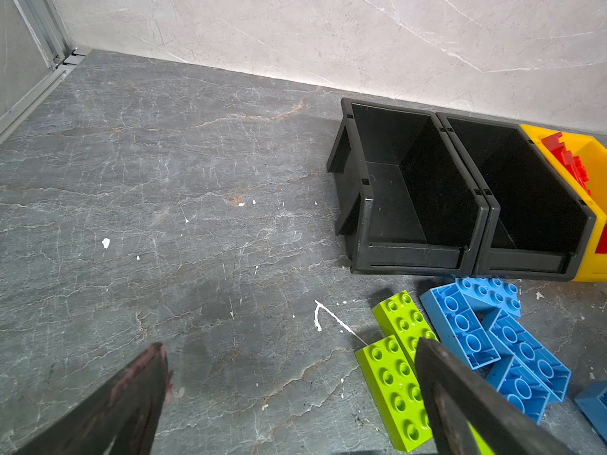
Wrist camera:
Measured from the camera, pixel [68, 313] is 7.7 inches away.
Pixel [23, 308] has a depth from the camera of 7.6 inches.
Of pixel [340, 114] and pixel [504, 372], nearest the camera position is pixel [504, 372].
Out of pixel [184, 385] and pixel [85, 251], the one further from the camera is pixel [85, 251].
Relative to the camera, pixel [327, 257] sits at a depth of 10.6 inches.
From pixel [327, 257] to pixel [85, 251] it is 8.9 inches.
